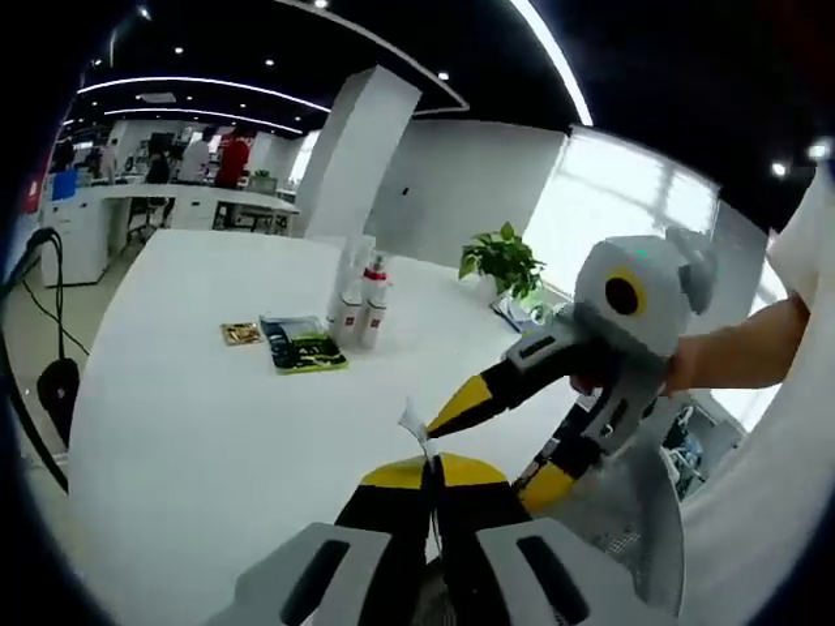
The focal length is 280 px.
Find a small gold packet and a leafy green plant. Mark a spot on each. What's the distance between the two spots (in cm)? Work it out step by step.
Small gold packet: pixel (244, 333), depth ~ 37.1 cm
Leafy green plant: pixel (500, 254), depth ~ 112.9 cm
Gap across the image ~ 68.4 cm
Depth gap = 112.9 - 37.1 = 75.8 cm
Total distance = sqrt(gap across the image**2 + depth gap**2) = sqrt(68.4**2 + 75.8**2) = 102.1 cm
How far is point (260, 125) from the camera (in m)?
3.781
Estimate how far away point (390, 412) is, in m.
0.362
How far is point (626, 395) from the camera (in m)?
0.128
